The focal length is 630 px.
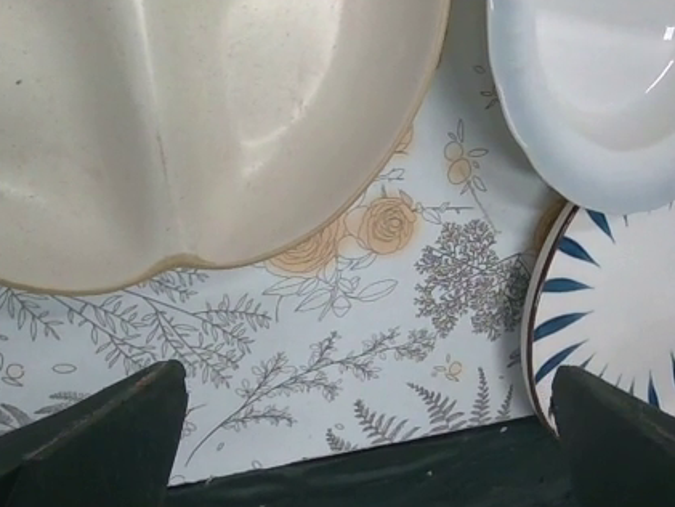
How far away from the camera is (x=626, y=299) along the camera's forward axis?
0.352m

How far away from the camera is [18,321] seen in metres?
0.232

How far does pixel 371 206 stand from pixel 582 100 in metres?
0.112

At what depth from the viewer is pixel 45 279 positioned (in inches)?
7.85

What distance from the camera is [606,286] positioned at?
340mm

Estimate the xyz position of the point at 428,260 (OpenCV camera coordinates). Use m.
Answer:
(0.043, 0.004, 0.296)

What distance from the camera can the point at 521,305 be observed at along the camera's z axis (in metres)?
0.328

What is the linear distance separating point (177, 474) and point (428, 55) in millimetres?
201

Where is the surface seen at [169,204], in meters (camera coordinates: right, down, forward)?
(-0.055, -0.016, 0.210)

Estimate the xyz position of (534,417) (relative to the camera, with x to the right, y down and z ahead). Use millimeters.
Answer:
(117, 97, 359)

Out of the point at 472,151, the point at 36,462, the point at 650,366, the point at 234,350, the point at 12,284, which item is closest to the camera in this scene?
the point at 36,462

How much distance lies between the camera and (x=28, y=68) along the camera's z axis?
0.200 m

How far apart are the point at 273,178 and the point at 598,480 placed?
0.499ft

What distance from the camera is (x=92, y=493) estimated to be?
0.333ft

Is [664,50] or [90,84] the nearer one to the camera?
[90,84]

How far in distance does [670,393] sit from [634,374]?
0.136 feet

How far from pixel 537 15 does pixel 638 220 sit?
0.133 meters

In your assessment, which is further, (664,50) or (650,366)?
(650,366)

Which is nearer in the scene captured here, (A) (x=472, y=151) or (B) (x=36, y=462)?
(B) (x=36, y=462)

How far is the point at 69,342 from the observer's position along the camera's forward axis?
0.792 ft

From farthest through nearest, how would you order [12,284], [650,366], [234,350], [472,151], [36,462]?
[650,366] → [472,151] → [234,350] → [12,284] → [36,462]

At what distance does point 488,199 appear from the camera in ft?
0.987

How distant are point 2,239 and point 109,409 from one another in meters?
0.109
